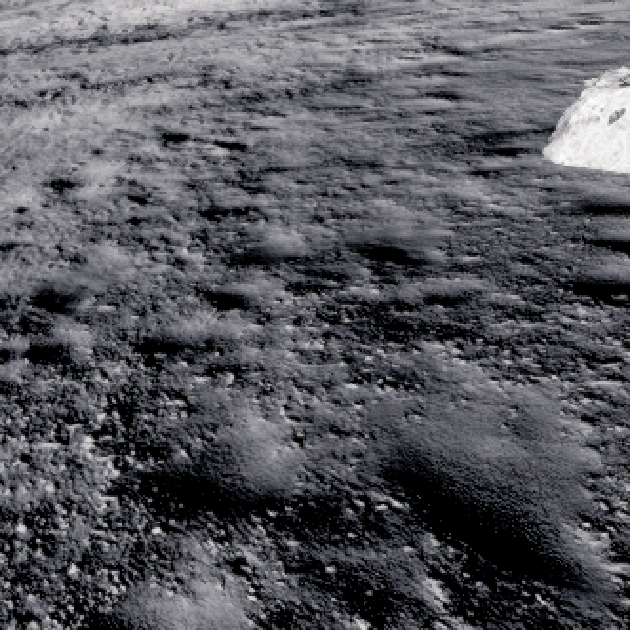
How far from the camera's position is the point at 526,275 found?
20.0 feet

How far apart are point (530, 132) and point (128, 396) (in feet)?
28.5

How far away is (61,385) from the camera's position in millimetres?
5421

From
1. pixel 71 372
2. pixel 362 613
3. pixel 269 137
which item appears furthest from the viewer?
pixel 269 137

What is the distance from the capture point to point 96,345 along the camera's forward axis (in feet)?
19.8

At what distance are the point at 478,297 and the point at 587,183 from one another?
3.51 meters

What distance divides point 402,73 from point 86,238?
35.1ft

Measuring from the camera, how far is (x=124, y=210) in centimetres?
1031

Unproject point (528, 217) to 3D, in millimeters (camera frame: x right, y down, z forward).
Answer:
(2515, -1161, 7500)

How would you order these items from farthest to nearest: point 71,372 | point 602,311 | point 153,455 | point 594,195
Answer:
point 594,195 > point 71,372 > point 602,311 > point 153,455

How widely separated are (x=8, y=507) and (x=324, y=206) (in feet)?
20.2

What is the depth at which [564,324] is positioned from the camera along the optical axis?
17.0ft

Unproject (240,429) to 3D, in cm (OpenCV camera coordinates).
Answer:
(-56, 84, 445)

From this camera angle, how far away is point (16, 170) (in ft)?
45.5

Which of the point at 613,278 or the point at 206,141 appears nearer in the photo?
the point at 613,278

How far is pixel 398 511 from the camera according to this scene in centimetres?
355

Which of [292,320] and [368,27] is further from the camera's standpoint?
[368,27]

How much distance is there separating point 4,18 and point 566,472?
77.6m

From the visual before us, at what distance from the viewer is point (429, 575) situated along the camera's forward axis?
3.14m

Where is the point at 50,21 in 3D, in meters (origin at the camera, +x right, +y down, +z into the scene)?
(-22.41, -24.65, 49.94)

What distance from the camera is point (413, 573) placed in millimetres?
3156

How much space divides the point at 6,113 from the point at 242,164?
13.3 m

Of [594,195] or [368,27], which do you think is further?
[368,27]
